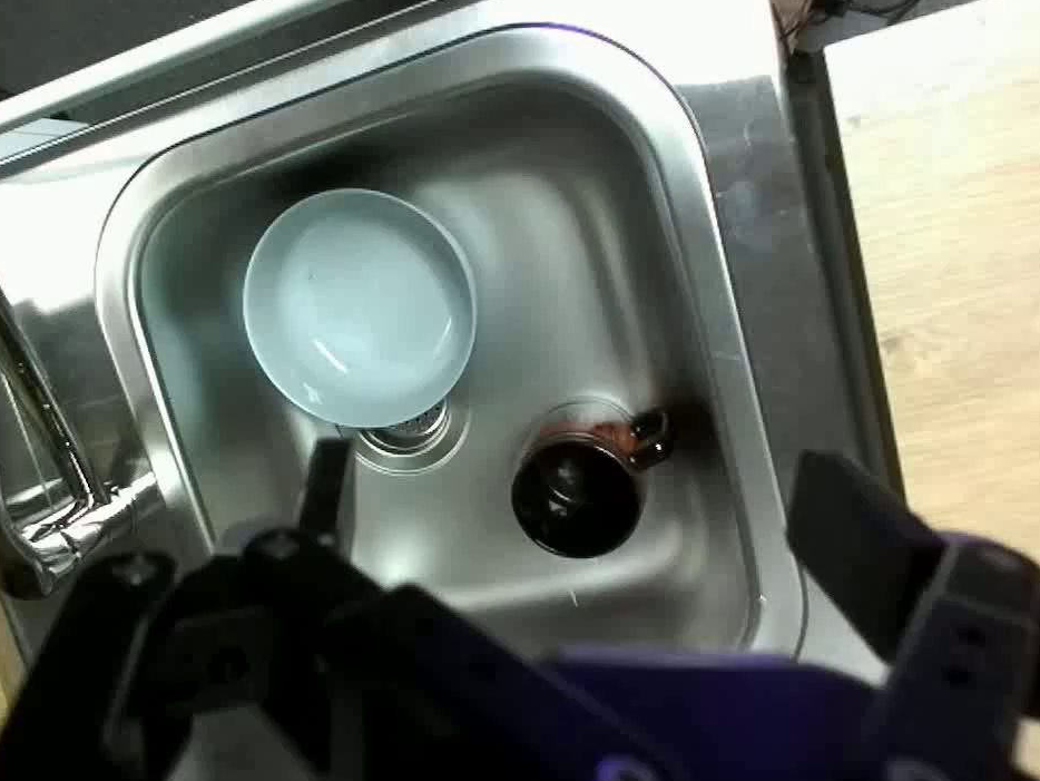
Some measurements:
Edge to edge, the white bowl spans 7.3 inches.
Of the wooden counter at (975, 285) and the brown mug, the one farther from the camera is the brown mug.
The chrome faucet appears at a camera distance of 18.3 inches.
From where the picture was taken, the white bowl is about 25.9 inches away.
The straight-line distance between the steel sink at (565, 205) and the white bowl at (360, 306) is 7.0 inches.
